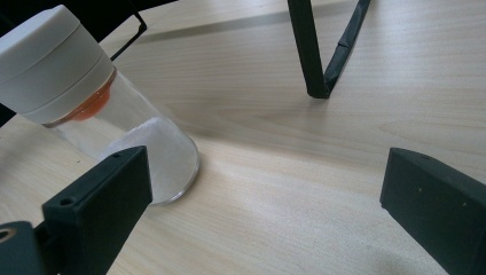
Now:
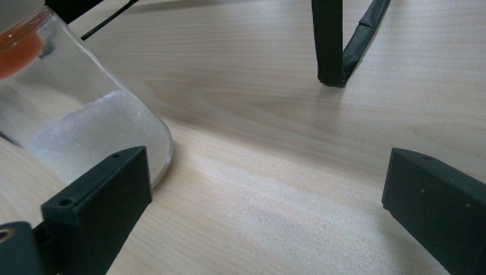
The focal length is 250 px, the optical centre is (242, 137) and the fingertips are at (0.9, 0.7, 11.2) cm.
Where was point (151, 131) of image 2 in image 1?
[184, 145]
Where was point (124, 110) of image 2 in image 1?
[165, 131]
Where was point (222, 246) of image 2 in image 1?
[246, 225]
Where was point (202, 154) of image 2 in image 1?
[222, 159]
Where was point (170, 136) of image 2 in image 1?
[196, 148]
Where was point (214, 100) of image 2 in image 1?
[226, 116]
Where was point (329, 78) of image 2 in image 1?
[316, 92]
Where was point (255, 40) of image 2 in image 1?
[253, 63]
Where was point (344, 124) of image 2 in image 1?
[330, 127]
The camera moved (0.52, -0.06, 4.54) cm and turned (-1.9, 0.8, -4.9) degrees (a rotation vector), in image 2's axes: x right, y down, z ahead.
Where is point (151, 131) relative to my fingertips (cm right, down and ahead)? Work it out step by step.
Same point in image 1: (184, 145)
Lens distortion: small
Corrected for the turn = (184, 145) rotated by (1.9, -0.8, 4.9) degrees = (180, 132)
Disparity in x = 180 - 151 = 29 px
Pixels from centre = 180 - 242 = -62 px
Depth = (focal length · move right - pixels from centre · move ahead) / disparity = (250 · 0.52 - (-62) · 4.54) / 29 = (130 - (-281.48)) / 29 = 411.48 / 29 = 14.2 cm
Right of the camera = (x - centre x) · depth / focal length = (151 - 242) · 14.2 / 250 = -5.2 cm
Down from the camera = (y - centre y) · depth / focal length = (131 - 137) · 14.2 / 250 = -0.3 cm
From the fingertips = (right, down, depth) - fingertips = (-5.2, -0.3, 14.2) - (0.9, 0.7, 11.2) = (-6.1, -1.0, 3.0) cm
Between the fingers? no
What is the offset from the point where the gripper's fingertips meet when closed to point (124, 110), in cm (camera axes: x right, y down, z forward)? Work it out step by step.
Same point in image 1: (165, 131)
Lens distortion: small
Corrected for the turn = (165, 131) rotated by (1.9, -0.8, 4.9) degrees = (162, 116)
Disparity in x = 162 - 124 = 38 px
Pixels from centre = 162 - 242 = -80 px
Depth = (focal length · move right - pixels from centre · move ahead) / disparity = (250 · 0.52 - (-80) · 4.54) / 38 = (130 - (-363.2)) / 38 = 493.2 / 38 = 13.0 cm
Right of the camera = (x - centre x) · depth / focal length = (124 - 242) · 13.0 / 250 = -6.1 cm
Down from the camera = (y - centre y) · depth / focal length = (110 - 137) · 13.0 / 250 = -1.4 cm
From the fingertips = (right, down, depth) - fingertips = (-6.1, -1.4, 13.0) - (0.9, 0.7, 11.2) = (-7.0, -2.1, 1.8) cm
Between the fingers? no
